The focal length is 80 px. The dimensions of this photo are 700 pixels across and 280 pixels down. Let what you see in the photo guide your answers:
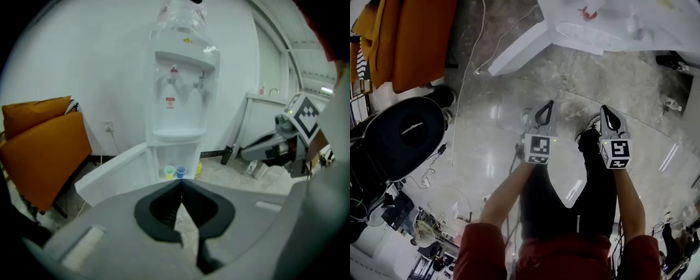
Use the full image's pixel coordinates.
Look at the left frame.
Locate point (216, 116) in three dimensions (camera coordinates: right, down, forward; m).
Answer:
(0.388, -0.222, 0.766)

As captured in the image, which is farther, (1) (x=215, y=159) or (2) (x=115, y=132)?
(1) (x=215, y=159)

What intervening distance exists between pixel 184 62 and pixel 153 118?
0.853 feet

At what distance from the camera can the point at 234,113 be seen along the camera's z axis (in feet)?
2.611

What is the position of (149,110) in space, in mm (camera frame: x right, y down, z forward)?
(-109, -108, 291)

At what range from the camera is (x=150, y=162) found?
1.309ft

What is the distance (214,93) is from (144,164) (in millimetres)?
463

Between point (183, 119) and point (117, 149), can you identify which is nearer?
point (183, 119)

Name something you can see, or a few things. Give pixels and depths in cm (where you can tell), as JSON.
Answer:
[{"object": "clear water bottle", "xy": [180, 16]}, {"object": "cabinet door", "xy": [112, 172], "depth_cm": 23.2}, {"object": "orange cushions", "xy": [41, 153]}, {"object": "white water dispenser", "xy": [180, 93]}]

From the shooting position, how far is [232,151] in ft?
2.605

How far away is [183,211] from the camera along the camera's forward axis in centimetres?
44.5

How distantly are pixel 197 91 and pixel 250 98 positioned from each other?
0.879 meters

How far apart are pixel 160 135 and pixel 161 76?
0.774 ft

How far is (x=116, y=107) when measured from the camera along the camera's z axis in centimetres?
54.7

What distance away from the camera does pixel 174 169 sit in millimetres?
595

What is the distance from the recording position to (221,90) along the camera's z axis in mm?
656

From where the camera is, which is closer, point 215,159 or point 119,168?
point 119,168

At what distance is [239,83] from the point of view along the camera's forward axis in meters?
0.652
